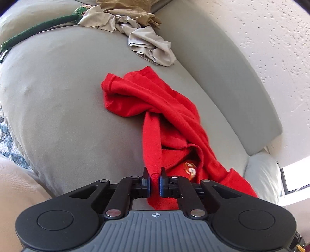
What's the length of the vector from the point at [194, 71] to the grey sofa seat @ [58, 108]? 22 in
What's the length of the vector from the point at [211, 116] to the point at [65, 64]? 19 in
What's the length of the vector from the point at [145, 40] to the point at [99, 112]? 13 in
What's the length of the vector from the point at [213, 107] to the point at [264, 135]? 13 in
